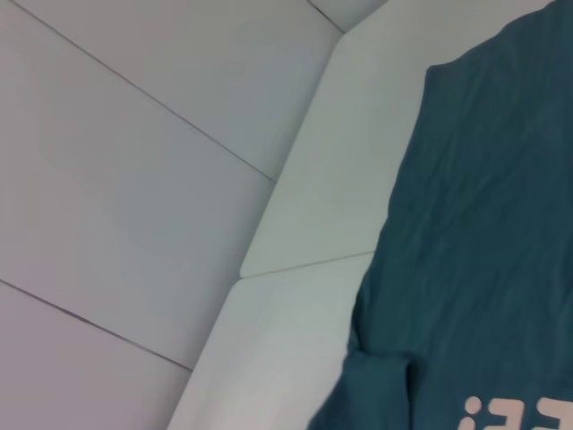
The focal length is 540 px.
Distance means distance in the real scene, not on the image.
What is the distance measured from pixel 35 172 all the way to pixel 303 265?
44.1 cm

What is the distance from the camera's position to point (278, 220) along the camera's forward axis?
3.061 feet

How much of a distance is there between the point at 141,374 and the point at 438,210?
57.7 cm

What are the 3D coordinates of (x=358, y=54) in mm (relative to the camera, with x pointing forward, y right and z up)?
(1039, 128, 313)

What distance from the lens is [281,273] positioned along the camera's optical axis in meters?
0.82

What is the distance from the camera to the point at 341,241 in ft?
2.36

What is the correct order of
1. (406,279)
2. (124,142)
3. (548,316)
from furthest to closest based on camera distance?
(124,142)
(406,279)
(548,316)

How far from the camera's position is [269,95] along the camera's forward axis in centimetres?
107.5

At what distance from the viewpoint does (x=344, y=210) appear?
757 millimetres

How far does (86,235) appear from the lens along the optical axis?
0.88 m

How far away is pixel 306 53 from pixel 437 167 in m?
0.59

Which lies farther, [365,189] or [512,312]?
[365,189]

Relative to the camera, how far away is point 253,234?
3.371 ft

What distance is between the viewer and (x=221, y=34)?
1.03 m

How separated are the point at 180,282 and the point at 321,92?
18.46 inches

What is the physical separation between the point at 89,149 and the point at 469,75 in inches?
23.36

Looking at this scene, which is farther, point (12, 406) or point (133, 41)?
point (133, 41)

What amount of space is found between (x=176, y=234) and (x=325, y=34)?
53.6cm

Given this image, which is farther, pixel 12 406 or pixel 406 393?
pixel 12 406

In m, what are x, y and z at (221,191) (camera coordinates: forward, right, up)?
(1.005, -0.130, 0.050)

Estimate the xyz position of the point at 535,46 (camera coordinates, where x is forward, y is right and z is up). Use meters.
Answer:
(0.595, 0.265, 0.187)

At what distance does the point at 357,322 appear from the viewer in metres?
0.59

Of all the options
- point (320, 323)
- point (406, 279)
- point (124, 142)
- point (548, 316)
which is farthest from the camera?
point (124, 142)
